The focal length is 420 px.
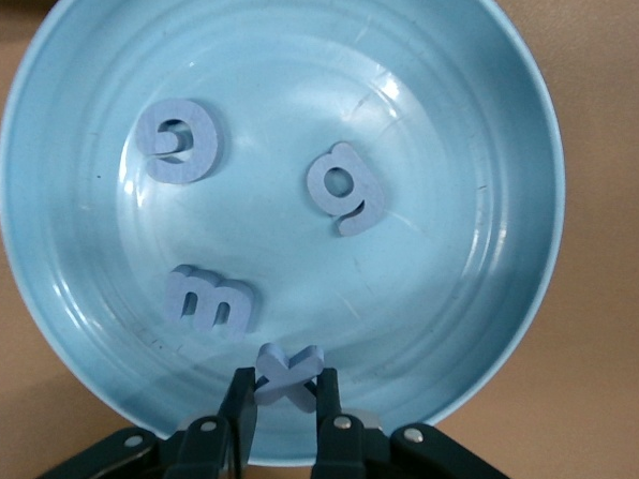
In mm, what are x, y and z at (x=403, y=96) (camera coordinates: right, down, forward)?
(32, -54, 157)

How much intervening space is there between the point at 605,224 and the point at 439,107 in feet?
0.292

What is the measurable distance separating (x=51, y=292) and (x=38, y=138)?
0.059 metres

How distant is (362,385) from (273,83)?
12.9 centimetres

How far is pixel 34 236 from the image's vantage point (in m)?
0.156

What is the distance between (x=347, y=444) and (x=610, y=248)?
146 millimetres

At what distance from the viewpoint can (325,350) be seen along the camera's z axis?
0.593 feet

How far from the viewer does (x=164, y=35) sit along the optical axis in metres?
0.150

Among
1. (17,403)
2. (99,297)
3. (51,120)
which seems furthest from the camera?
(17,403)

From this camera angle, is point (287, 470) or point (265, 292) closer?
point (265, 292)

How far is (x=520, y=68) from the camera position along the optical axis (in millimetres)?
136

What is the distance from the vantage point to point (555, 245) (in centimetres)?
14.8

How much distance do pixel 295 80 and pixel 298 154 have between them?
0.028 meters

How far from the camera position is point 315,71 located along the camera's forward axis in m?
0.156

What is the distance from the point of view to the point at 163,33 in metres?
0.150

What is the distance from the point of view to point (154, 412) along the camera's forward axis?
0.174 metres

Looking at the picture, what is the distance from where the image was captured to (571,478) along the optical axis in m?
0.205

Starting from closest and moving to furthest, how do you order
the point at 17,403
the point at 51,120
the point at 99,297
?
the point at 51,120 → the point at 99,297 → the point at 17,403

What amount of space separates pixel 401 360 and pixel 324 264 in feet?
0.172

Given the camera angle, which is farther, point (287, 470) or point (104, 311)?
point (287, 470)

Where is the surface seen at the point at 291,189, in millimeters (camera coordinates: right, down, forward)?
(-11, -20, 166)

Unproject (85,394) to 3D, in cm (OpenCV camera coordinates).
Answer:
(-11.1, 7.4, 19.4)
